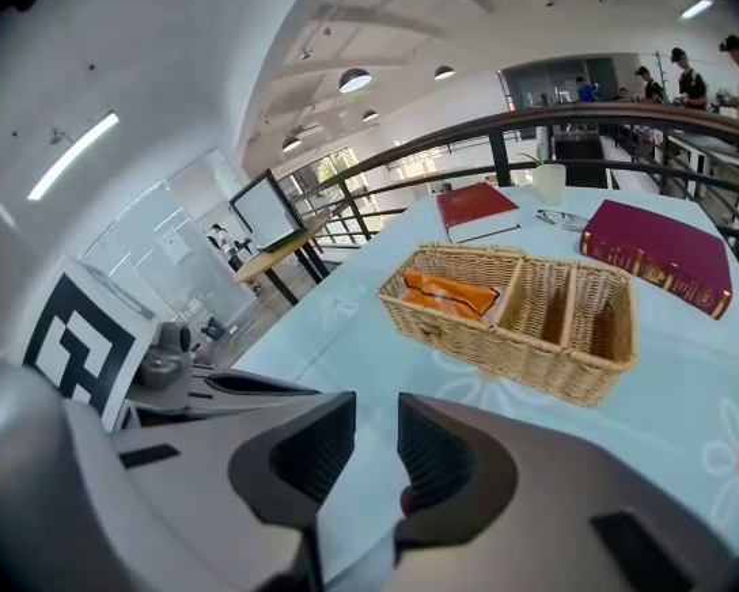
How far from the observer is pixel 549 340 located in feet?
0.663

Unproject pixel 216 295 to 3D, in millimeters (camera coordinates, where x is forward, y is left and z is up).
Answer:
(2821, 2398, 10)

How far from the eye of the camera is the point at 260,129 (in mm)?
3727

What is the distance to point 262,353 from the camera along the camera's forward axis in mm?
485

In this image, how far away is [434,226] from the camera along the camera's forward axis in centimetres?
57.8

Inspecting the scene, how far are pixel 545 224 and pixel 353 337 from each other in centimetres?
49.1

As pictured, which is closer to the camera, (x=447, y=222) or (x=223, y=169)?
(x=447, y=222)

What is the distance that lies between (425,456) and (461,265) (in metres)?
0.282

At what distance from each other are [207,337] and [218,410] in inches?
143.53

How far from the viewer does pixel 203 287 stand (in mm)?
2668

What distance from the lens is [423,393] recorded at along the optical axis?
0.814 feet

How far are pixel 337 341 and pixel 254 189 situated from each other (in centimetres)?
124.3

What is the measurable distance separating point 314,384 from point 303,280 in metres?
2.696

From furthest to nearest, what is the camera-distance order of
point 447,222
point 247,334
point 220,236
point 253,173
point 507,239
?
point 253,173, point 220,236, point 247,334, point 447,222, point 507,239

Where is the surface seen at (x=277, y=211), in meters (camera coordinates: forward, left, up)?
(1.204, 0.589, 0.542)

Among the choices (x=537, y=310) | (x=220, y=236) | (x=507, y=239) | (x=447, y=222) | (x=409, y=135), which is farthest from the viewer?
(x=409, y=135)

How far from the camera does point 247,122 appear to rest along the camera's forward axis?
1.926 metres

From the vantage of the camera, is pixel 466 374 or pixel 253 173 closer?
pixel 466 374

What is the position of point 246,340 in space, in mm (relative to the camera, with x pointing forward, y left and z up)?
(2334, 1536, -549)

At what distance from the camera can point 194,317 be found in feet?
8.598

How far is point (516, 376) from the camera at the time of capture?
0.192m

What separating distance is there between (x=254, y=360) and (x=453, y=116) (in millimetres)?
6489

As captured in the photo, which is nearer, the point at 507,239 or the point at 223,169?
the point at 507,239
